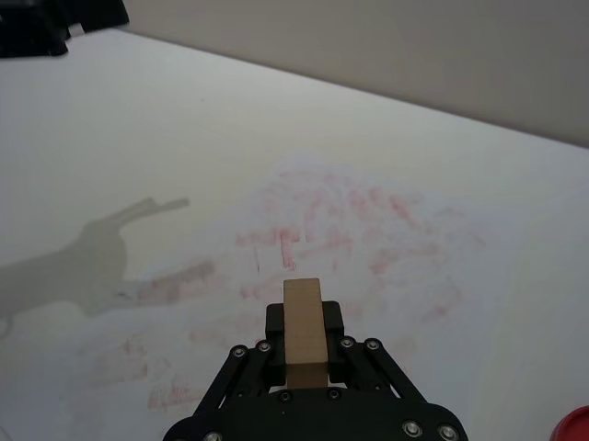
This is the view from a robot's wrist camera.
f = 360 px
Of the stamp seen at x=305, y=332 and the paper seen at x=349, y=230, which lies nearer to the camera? stamp
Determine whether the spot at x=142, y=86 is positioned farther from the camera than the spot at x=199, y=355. yes
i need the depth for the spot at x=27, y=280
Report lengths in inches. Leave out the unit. 9.8
